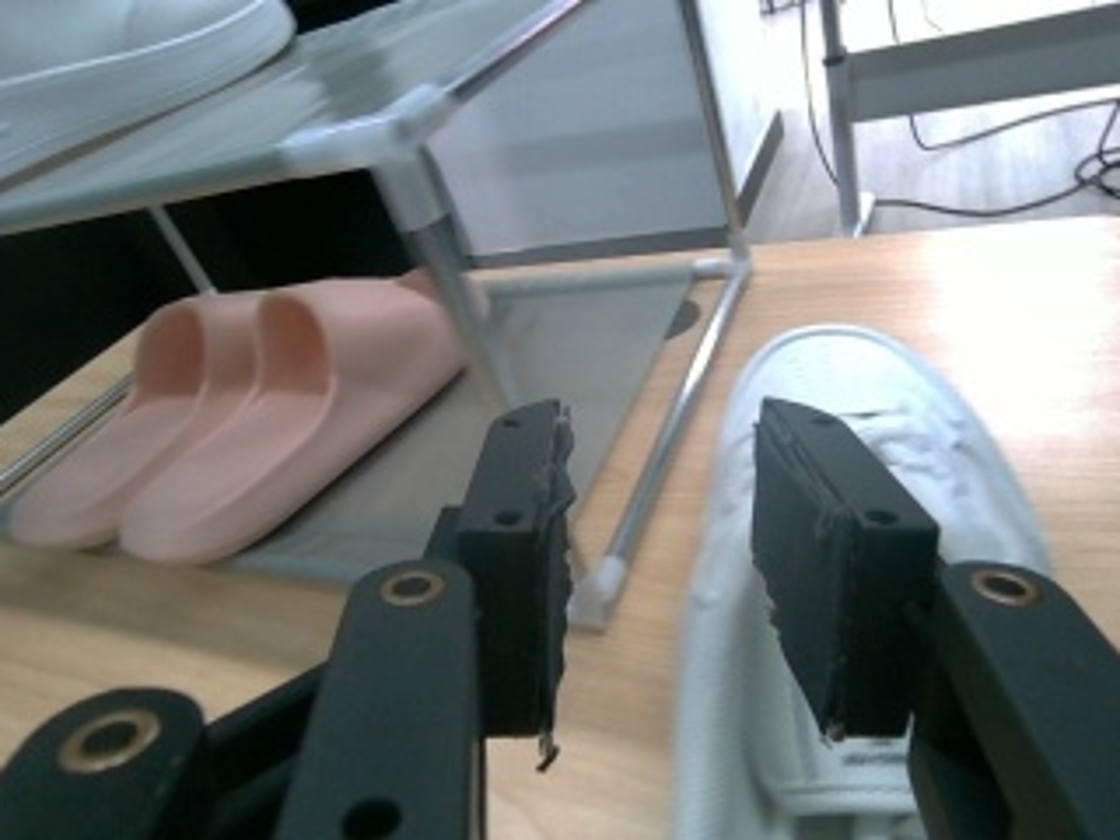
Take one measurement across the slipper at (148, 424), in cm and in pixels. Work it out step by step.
Physical span ≈ 16.9 cm
Opposite edges: (59, 548), (243, 296)
Span in the image = √((243 − 59)² + (548 − 296)²) = 312 px
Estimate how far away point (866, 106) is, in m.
1.577
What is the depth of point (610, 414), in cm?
38.1
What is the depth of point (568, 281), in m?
0.507
